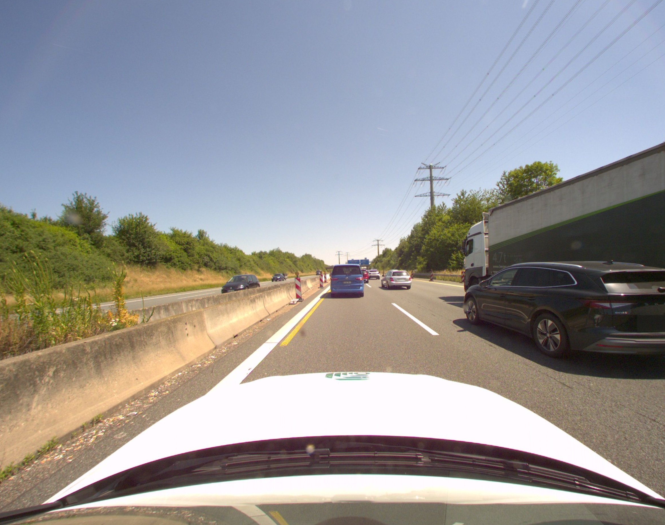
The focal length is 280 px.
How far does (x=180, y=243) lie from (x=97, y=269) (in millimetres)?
20433

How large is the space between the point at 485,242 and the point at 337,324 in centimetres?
835

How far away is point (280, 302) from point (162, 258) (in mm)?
40705

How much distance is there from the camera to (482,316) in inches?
263

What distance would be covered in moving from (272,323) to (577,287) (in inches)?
272

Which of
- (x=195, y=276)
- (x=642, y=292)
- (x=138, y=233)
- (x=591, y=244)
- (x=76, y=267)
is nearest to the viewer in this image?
(x=642, y=292)

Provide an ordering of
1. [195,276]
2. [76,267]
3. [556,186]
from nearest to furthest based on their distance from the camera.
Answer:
[556,186] → [76,267] → [195,276]

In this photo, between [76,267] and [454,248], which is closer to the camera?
[76,267]

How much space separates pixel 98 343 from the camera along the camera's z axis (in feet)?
10.4

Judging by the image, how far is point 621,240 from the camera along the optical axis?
5989mm

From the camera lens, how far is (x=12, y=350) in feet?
9.62

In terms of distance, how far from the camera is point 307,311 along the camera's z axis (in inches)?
402

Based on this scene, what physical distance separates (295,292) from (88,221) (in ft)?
104

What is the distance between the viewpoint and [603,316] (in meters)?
3.70

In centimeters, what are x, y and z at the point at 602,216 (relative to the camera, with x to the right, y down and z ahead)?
(659, -111, 647)

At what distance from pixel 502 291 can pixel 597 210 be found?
3.58 metres

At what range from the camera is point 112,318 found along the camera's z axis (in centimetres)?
410

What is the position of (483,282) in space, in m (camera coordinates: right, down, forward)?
(3.54, 0.46, 6.29)

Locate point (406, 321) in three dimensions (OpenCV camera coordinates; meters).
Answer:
(2.16, 1.69, 7.89)

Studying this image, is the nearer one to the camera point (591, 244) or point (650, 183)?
point (650, 183)

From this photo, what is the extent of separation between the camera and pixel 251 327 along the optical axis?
7.60 metres

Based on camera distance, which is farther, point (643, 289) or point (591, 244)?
point (591, 244)

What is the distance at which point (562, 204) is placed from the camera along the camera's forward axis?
7678 millimetres
